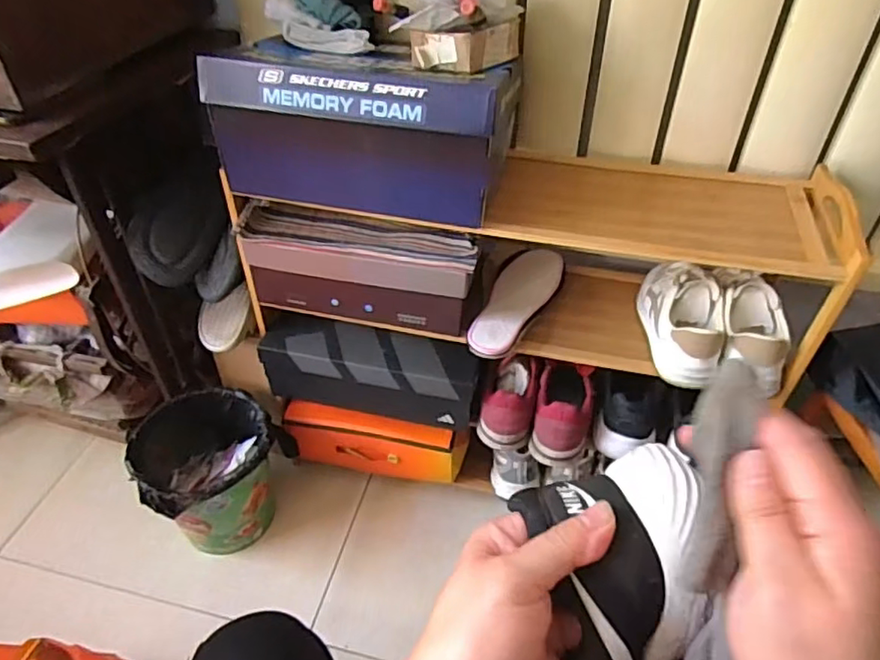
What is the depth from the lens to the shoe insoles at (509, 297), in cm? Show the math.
Edges: (553, 250), (472, 352)
Physical size parallel to the image plane ≈ 19.8 cm
Size in the image = √((553 - 472)² + (352 - 250)²) = 130 px
Focal length ≈ 590 px
Distance from the camera = focal length × physical size / size in the image = 590 × 19.8 / 130 = 89.9 cm
